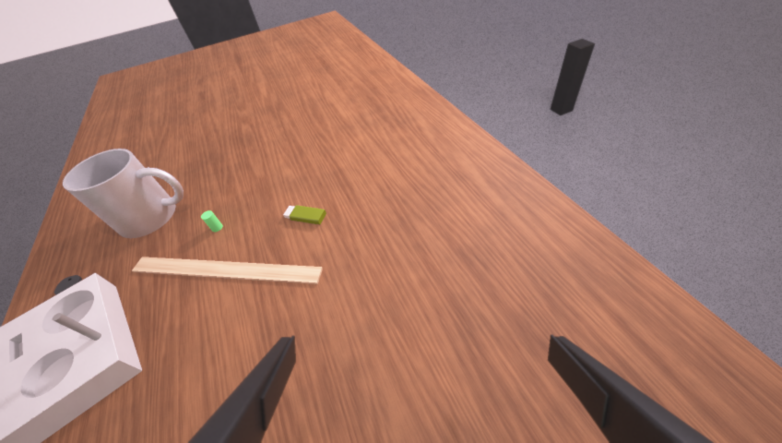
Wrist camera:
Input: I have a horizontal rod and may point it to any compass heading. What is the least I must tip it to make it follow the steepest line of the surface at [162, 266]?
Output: Approx. 0 degrees.
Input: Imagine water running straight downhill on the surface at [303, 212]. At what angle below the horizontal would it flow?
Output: Approx. 1 degree.
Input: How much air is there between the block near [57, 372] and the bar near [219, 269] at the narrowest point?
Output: Approx. 2.3cm.
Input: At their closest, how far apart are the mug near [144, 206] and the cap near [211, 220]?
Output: Approx. 5.0cm.
